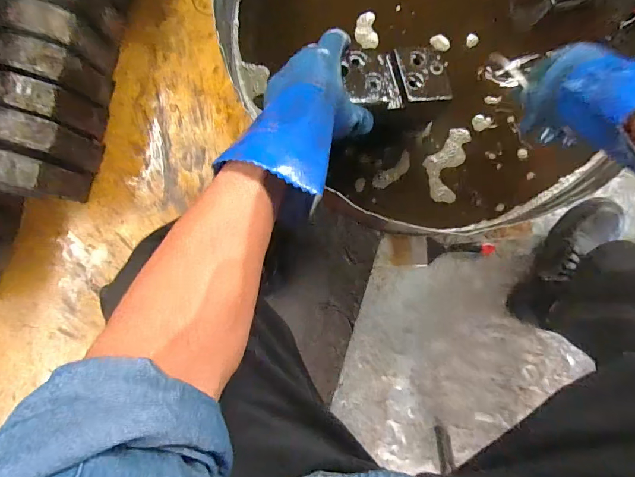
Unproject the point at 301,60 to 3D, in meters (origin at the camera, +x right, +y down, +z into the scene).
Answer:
(-0.016, -0.183, 0.386)

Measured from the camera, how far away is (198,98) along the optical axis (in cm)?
88.0

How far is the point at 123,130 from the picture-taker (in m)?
0.879

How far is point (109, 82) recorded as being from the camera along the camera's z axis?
2.879ft

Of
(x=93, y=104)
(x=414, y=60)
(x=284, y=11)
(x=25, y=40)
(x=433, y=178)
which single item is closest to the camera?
(x=414, y=60)

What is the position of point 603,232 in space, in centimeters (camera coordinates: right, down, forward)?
(51.5, -1.1, 68.7)

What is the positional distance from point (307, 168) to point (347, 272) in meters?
0.541

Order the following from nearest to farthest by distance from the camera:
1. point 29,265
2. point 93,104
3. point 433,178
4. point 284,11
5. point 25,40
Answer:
1. point 433,178
2. point 284,11
3. point 25,40
4. point 93,104
5. point 29,265

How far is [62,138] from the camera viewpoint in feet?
2.469

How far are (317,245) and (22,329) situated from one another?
0.752 m

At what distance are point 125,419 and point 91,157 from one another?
2.670 ft

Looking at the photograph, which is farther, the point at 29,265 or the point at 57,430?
the point at 29,265

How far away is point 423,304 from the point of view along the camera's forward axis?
79.5 centimetres

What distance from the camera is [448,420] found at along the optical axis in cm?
80.6

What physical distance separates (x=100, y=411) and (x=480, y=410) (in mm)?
800

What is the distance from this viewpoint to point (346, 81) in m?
0.421

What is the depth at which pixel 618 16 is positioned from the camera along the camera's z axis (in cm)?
53.7

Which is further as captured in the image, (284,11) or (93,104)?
(93,104)

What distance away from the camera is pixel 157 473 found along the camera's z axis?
0.194 m

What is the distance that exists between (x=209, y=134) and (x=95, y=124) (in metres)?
0.246

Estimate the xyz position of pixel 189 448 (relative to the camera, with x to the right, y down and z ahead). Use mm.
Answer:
(-71, 117, 213)

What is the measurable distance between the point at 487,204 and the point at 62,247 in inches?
35.80

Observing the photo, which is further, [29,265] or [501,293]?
[29,265]
